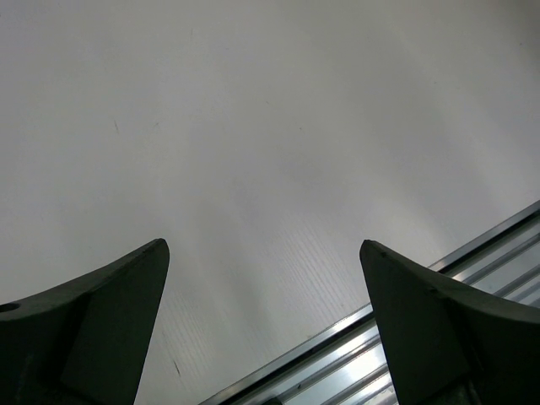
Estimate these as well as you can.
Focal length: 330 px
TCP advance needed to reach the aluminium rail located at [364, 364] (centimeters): 1.5
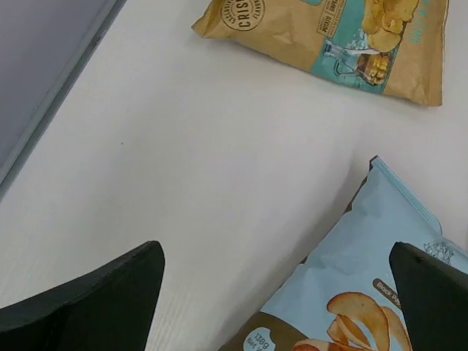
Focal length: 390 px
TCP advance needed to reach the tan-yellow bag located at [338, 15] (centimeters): 33.7
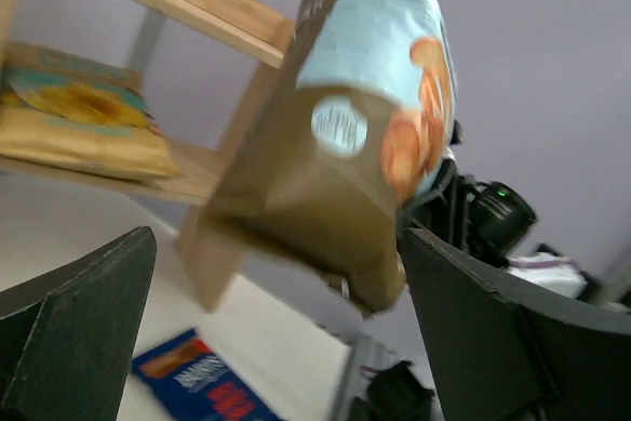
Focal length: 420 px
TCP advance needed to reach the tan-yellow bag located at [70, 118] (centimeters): 27.8
